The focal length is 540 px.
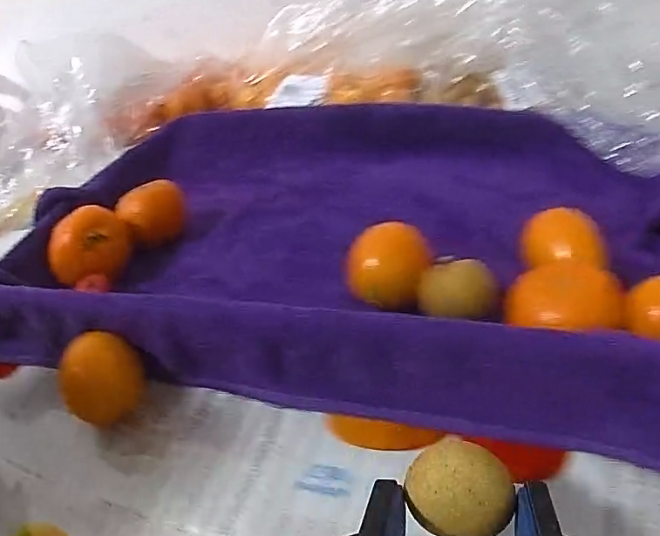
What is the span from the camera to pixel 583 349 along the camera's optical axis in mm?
135

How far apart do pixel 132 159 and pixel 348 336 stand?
245 millimetres

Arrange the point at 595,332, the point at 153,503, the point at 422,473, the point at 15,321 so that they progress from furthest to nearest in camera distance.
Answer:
the point at 15,321
the point at 153,503
the point at 595,332
the point at 422,473

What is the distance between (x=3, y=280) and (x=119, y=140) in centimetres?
23.0

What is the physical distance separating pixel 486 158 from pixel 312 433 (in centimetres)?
20.7

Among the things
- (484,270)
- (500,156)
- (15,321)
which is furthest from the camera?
(500,156)

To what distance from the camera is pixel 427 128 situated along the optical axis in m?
0.322

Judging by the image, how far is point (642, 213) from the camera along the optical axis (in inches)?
8.59

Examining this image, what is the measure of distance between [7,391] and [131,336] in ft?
0.291

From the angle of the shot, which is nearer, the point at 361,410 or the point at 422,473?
the point at 422,473

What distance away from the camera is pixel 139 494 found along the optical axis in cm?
16.2

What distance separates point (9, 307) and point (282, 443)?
5.85 inches

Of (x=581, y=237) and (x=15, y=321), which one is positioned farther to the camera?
(x=15, y=321)

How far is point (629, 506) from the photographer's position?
125 millimetres

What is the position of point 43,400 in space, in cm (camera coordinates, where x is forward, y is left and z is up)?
(20.9, 13.0, -5.0)

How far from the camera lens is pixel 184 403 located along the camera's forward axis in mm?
194

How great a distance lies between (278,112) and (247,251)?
132 millimetres

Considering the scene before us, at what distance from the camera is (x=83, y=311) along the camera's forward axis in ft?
0.651

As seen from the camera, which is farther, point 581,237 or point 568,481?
point 581,237

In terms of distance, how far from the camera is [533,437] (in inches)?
5.90

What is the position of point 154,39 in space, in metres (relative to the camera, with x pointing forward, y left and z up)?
(0.559, 0.212, 0.265)

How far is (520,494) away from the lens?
0.334ft

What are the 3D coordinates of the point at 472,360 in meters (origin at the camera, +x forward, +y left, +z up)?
(0.148, -0.041, -0.026)
